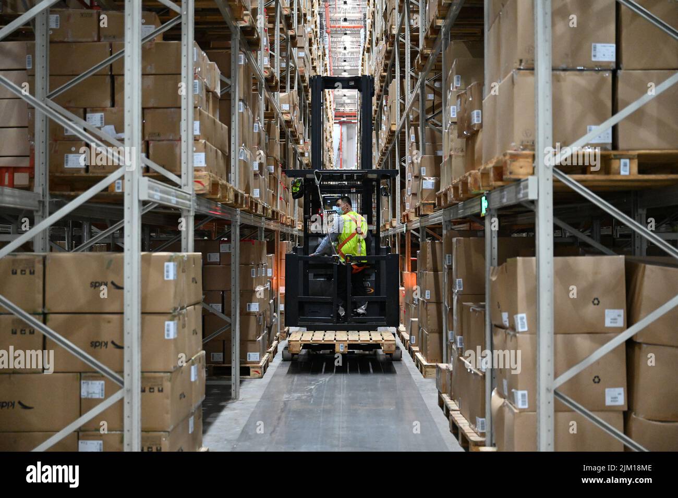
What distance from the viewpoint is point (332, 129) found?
2688cm

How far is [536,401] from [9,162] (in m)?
3.98

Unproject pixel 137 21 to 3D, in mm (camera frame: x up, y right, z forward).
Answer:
(1369, -1207, 3395)

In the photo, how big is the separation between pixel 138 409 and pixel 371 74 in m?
15.2

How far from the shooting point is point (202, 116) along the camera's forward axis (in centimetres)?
467

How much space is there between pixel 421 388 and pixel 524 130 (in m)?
4.21

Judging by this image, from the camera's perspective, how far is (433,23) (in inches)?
244

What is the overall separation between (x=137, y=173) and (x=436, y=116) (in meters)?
5.55

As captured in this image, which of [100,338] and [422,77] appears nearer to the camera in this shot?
[100,338]

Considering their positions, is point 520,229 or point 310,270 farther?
point 520,229

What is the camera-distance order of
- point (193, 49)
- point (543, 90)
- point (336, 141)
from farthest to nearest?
point (336, 141) → point (193, 49) → point (543, 90)

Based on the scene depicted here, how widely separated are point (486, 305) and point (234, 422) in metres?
2.75

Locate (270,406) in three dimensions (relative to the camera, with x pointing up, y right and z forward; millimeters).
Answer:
(-1699, -733, 6090)

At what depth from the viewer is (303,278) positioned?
8102 mm

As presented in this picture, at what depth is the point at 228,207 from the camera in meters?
5.96

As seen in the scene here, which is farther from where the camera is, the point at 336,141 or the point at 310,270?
the point at 336,141

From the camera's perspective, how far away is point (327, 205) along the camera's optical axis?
32.1 feet

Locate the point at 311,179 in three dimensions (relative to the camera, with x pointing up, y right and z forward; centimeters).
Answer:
(105, -42, 858)

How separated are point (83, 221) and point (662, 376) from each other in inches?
225

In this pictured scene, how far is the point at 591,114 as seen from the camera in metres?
3.54

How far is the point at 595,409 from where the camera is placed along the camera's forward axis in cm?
347

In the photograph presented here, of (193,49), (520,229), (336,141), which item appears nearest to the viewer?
(193,49)

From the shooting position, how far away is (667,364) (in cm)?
339
